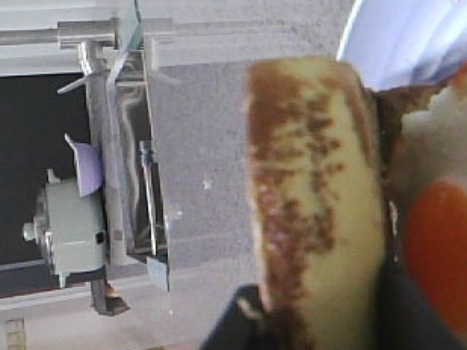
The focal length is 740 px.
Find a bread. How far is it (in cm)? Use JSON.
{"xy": [313, 157], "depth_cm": 9.9}
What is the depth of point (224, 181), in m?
0.58
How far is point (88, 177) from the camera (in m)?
1.83
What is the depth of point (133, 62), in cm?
104.9
